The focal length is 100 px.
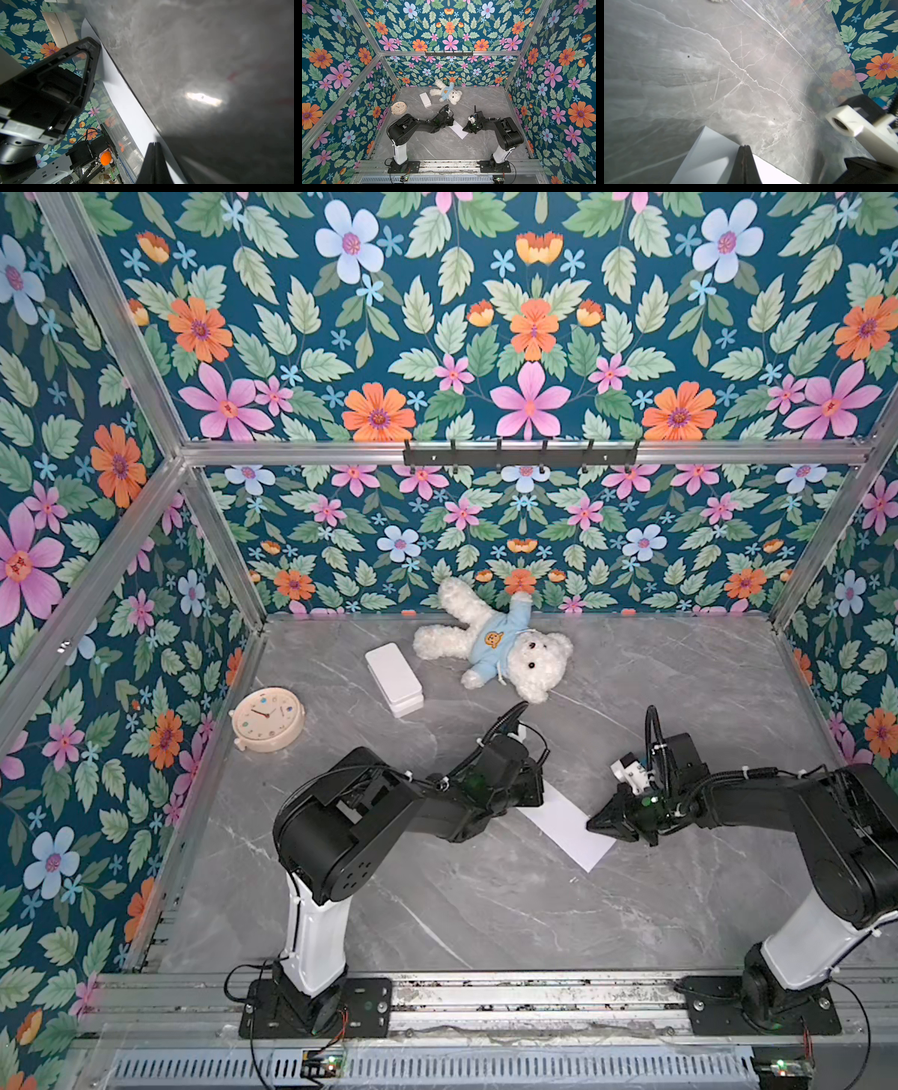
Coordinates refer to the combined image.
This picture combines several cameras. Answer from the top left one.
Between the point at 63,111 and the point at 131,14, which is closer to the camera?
the point at 131,14

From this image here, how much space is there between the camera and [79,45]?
112mm

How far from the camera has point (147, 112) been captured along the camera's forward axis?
0.088 meters

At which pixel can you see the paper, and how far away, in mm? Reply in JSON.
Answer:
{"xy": [127, 103], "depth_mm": 119}

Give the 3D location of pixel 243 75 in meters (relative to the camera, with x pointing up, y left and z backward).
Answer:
(0.004, -0.029, -0.033)

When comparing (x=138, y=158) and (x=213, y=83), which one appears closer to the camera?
(x=213, y=83)

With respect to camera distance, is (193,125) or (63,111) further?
(63,111)

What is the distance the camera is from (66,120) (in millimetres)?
126

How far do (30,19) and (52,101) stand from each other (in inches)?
27.16

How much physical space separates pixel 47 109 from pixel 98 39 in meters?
0.091

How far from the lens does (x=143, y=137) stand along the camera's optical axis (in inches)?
4.60

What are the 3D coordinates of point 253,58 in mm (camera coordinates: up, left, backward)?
(8, -29, -30)

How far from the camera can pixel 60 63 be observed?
114 millimetres

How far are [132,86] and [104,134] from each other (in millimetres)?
472

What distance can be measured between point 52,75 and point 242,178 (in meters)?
0.178

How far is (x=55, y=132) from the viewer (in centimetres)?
11.8

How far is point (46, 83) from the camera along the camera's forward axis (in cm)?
11.3

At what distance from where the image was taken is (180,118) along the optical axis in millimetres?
60
